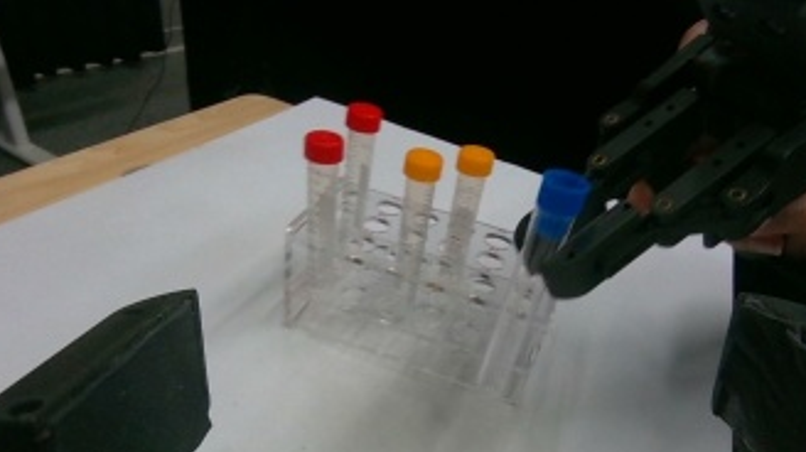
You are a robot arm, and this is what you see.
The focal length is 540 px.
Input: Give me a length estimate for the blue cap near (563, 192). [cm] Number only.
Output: 2.5
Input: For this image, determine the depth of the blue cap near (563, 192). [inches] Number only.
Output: 7.0
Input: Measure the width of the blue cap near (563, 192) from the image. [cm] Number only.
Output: 1.5
